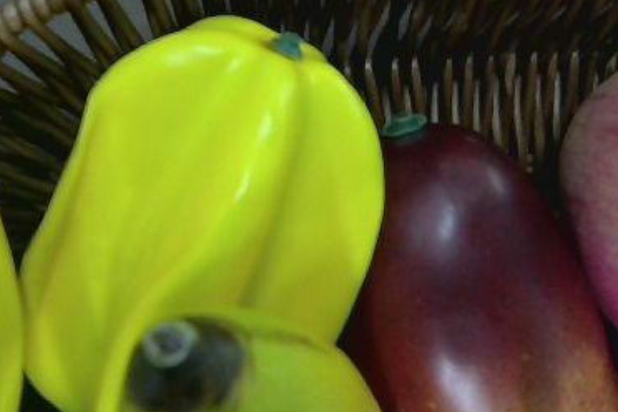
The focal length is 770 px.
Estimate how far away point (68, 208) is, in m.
0.148
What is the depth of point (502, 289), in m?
0.154
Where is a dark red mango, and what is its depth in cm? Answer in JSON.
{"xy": [475, 336], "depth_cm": 15.0}
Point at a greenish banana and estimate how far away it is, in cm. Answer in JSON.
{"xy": [243, 409], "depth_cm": 9.6}
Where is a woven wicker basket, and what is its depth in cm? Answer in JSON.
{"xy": [482, 24], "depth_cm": 19.1}
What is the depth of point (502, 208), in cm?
16.1
